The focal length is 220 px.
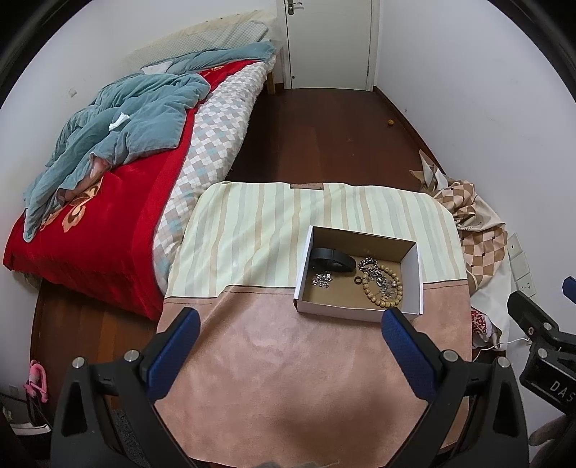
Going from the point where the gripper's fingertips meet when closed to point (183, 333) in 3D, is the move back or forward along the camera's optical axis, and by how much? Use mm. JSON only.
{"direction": "back", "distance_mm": 43}

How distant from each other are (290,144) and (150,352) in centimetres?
140.7

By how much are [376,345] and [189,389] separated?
30.5 cm

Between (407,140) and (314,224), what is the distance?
4.604 feet

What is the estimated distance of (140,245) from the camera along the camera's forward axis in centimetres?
36.3

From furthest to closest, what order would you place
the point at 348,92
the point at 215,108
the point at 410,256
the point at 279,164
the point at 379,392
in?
the point at 348,92 > the point at 279,164 > the point at 215,108 > the point at 410,256 > the point at 379,392

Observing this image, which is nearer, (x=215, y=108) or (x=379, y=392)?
(x=379, y=392)

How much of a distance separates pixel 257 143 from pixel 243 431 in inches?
56.77

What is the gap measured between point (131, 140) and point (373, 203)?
2.311 feet

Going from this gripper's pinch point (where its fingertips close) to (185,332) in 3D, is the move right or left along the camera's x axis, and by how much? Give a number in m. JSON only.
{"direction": "left", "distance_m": 0.049}

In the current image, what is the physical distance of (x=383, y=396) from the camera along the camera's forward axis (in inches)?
9.98

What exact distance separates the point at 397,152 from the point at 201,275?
1.383 metres

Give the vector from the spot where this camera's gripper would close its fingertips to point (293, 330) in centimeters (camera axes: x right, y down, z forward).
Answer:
(0.6, 9.7, 19.0)

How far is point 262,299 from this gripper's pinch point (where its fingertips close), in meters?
0.230

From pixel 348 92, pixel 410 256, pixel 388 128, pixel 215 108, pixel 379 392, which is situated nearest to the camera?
pixel 379 392

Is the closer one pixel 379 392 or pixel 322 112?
pixel 379 392

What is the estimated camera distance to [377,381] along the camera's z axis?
268 millimetres

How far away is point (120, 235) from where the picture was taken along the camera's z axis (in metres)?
0.369

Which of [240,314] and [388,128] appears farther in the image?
[388,128]

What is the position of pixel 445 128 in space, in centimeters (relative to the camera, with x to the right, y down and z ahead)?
(89.4, -66.3, 89.9)

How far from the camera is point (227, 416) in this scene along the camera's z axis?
25.0cm

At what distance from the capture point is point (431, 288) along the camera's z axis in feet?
1.099

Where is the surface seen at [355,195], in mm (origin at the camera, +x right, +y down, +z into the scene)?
(139, -104, 446)

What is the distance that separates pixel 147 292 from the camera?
15.93 inches

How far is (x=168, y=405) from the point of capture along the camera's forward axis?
25.1cm

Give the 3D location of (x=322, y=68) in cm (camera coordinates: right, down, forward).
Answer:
(32.3, -172.4, 164.2)

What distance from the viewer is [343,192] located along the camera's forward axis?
447mm
